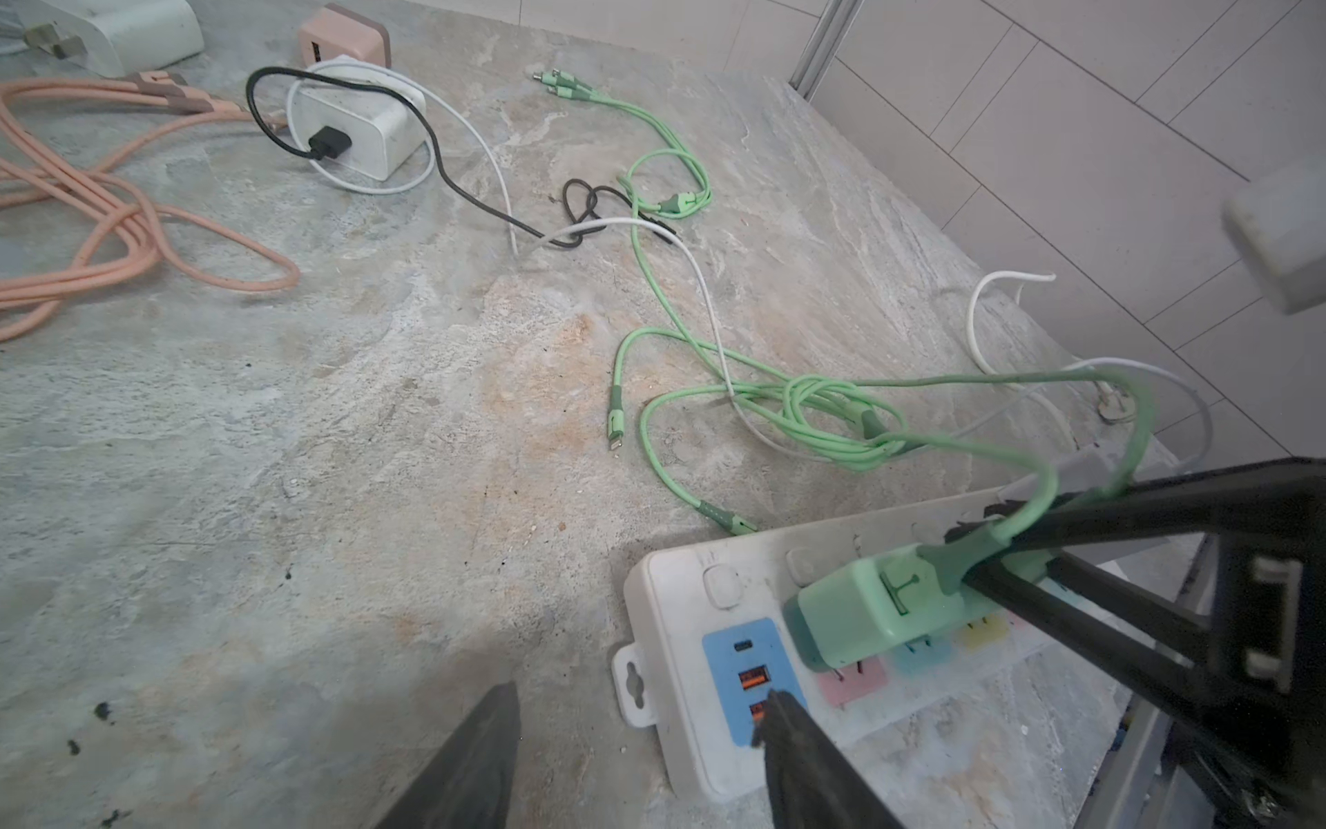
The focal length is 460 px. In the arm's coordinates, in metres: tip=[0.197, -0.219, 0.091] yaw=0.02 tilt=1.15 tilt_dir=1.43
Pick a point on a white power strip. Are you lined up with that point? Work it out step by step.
White power strip: at (677, 610)
Spot straight below the gripper: (554, 757)
Error right in the picture ≈ 0.036 m
Error up in the picture ≈ 0.040 m
Picture right, in the arm's axes = (cos(yaw), sin(yaw)) = (cos(0.02), sin(0.02)) = (1.000, 0.020)
Picture up, in the arm's axes = (-sin(yaw), cos(yaw)) = (-0.020, 1.000)
Move = error right × picture right + error up × picture up = 0.036 × (1.000, 0.020) + 0.040 × (-0.020, 1.000) = (0.035, 0.041) m
Goal = tip + move = (0.197, -0.219) + (0.035, 0.041) = (0.232, -0.178) m
Distance to move = √(0.035² + 0.041²) = 0.054 m
Lined up (within 0.02 m)? 0.054 ≥ 0.02, so no
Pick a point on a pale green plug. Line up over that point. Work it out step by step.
Pale green plug: at (860, 610)
Spot straight below the gripper: (554, 757)
Error right in the picture ≈ 0.087 m
Error up in the picture ≈ 0.033 m
Picture right, in the arm's axes = (cos(yaw), sin(yaw)) = (cos(0.02), sin(0.02)) = (1.000, 0.020)
Picture up, in the arm's axes = (-sin(yaw), cos(yaw)) = (-0.020, 1.000)
Move = error right × picture right + error up × picture up = 0.087 × (1.000, 0.020) + 0.033 × (-0.020, 1.000) = (0.086, 0.035) m
Goal = tip + move = (0.197, -0.219) + (0.086, 0.035) = (0.283, -0.184) m
Distance to move = √(0.086² + 0.035²) = 0.093 m
Lined up before moving (within 0.02 m)? 0.093 ≥ 0.02, so no
